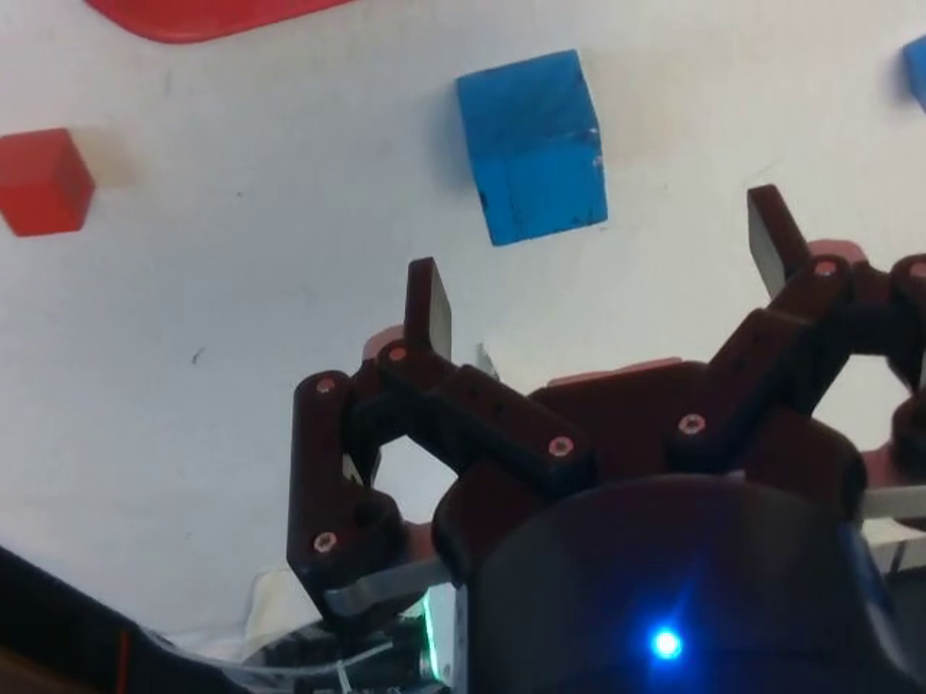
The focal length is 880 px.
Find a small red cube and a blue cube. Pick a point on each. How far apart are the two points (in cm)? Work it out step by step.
Small red cube: at (42, 181), depth ≈ 33.6 cm
Blue cube: at (533, 148), depth ≈ 32.1 cm
Gap across the image ≈ 18.5 cm
Depth gap = 33.6 − 32.1 = 1.5 cm
Distance = √(gap across the image² + depth gap²) = √(18.5² + 1.5²) = 18.6 cm
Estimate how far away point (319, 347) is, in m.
0.48
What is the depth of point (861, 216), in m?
0.44
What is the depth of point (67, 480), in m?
0.56
